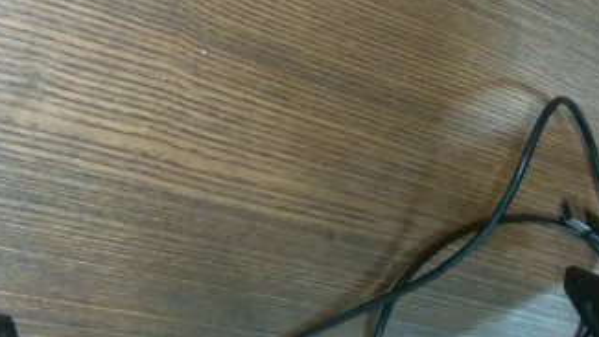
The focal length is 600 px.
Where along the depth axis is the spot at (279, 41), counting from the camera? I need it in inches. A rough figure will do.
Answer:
8
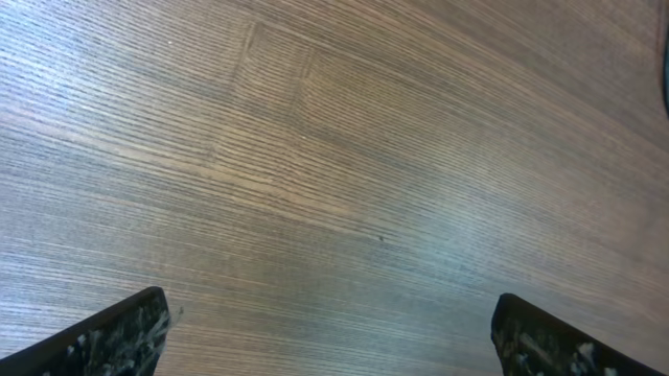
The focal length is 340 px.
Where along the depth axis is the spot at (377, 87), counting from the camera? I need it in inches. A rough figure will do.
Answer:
9
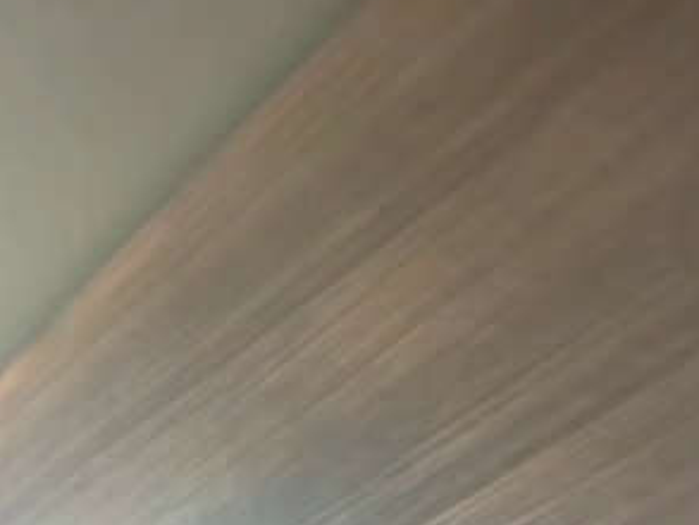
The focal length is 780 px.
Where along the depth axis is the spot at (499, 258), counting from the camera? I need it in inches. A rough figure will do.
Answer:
13
